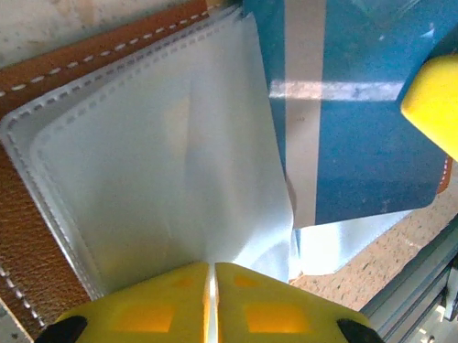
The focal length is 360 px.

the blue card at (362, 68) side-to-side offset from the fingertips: Right by 35mm.
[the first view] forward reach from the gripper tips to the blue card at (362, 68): 15mm.
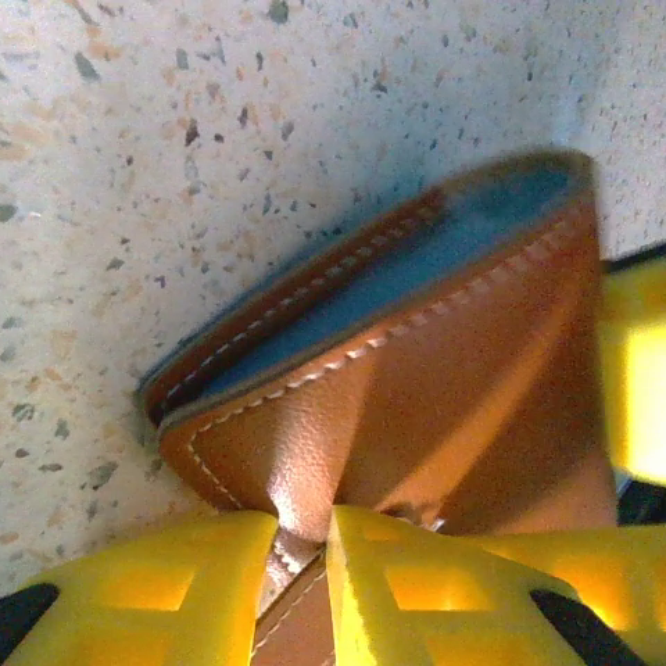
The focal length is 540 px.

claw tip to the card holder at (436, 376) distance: 37mm.
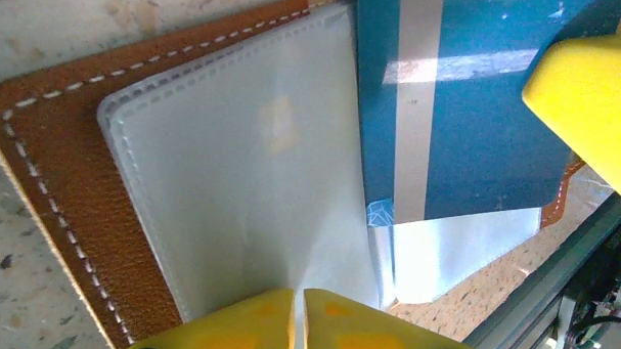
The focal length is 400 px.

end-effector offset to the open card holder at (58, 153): Left by 37mm, then up by 46mm, then back by 13mm.
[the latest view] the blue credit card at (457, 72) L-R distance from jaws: Right by 35mm.
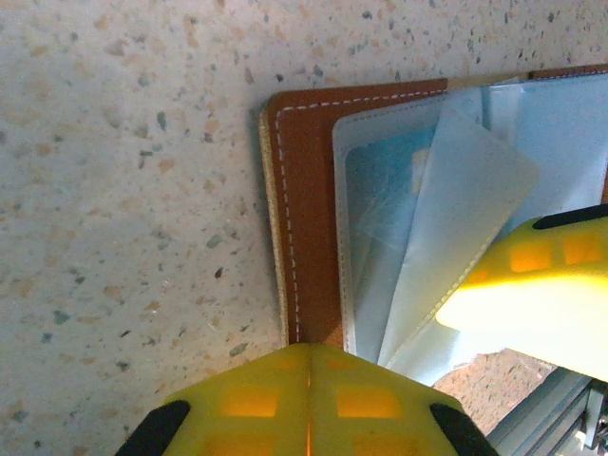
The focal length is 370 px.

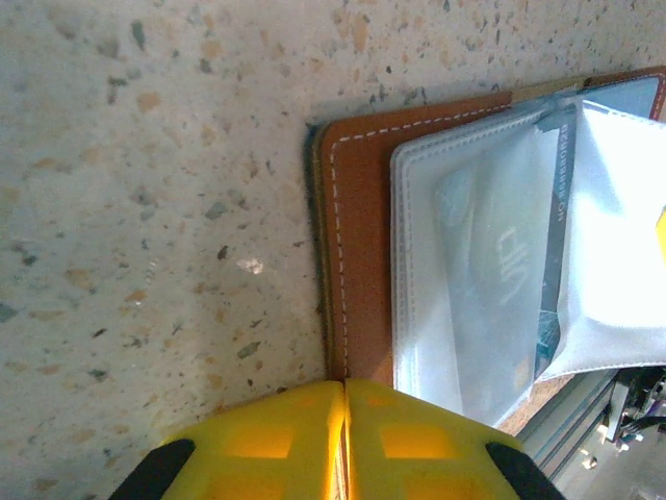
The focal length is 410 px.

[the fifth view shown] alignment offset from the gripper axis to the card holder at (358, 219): Right by 4mm, then up by 43mm.
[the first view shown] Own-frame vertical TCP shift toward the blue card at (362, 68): Up.
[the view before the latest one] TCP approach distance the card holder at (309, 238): 7mm.
